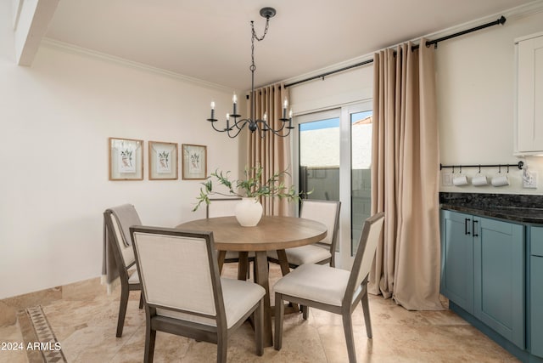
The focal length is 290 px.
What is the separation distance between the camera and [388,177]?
2828mm

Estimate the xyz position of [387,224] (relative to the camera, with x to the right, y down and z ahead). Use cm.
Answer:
(114, 42, 283)

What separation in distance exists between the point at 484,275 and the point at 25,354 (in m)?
3.24

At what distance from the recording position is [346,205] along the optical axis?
135 inches

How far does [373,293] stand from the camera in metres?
2.91

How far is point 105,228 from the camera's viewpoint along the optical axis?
217cm

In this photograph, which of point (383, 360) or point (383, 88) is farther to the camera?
point (383, 88)

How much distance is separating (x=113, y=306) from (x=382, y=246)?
2645mm

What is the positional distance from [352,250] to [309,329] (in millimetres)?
1381

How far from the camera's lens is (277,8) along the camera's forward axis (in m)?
2.24

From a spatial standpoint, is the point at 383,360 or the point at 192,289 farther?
the point at 383,360

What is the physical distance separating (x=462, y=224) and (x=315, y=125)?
2101 mm

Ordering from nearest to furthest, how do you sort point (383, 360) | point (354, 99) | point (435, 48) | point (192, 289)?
point (192, 289) < point (383, 360) < point (435, 48) < point (354, 99)

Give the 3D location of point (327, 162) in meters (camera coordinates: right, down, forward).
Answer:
(0.73, -0.24, 3.68)

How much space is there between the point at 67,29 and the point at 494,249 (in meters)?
3.88

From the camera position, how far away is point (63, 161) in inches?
111

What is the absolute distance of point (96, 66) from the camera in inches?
120

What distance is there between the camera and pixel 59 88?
2.81 meters

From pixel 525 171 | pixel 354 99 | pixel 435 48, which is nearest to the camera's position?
pixel 525 171

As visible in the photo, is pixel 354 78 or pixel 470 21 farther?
pixel 354 78

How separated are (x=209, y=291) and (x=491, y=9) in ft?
9.73

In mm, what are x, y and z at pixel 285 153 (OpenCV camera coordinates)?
(190, -380, 3887)

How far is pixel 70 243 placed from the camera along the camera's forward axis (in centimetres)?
288
